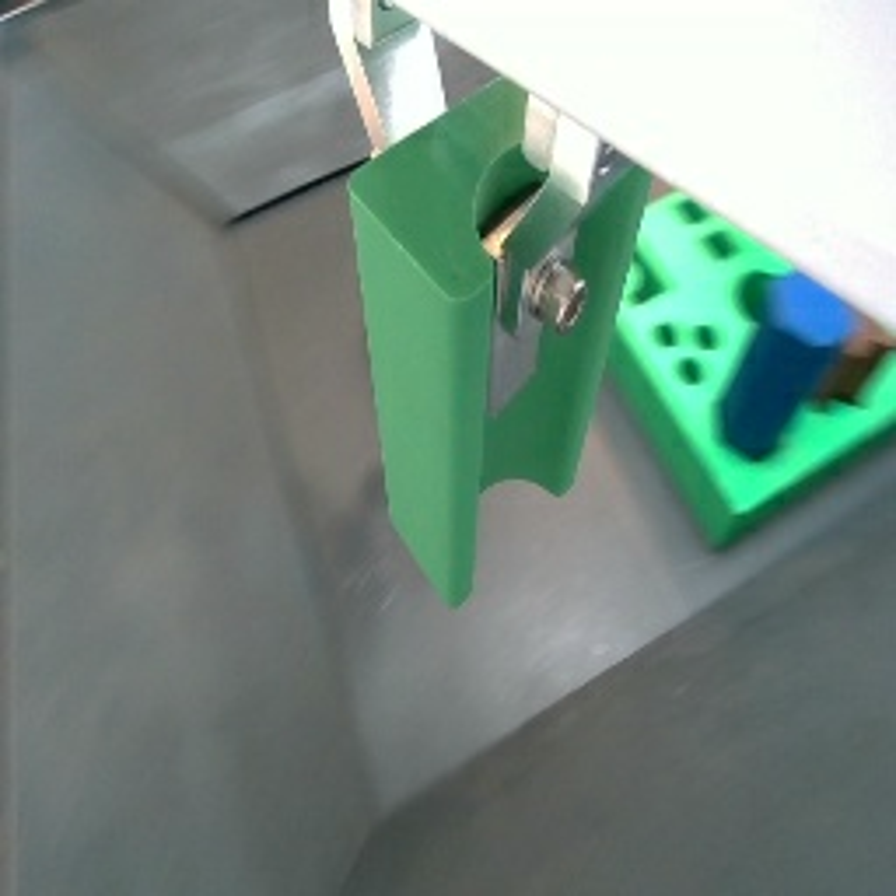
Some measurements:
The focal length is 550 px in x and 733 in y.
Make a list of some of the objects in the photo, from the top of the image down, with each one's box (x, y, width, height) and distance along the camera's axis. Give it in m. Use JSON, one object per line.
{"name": "gray metal plate", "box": [32, 0, 454, 217], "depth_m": 0.610}
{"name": "gray metal plate", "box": [4, 70, 370, 826], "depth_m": 0.318}
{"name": "gray metal plate", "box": [238, 182, 658, 626], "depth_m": 0.427}
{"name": "green block with holes", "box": [609, 196, 287, 350], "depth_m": 0.457}
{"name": "blue cylinder", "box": [721, 273, 137, 185], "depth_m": 0.323}
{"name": "gray metal plate", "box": [346, 486, 550, 410], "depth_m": 0.291}

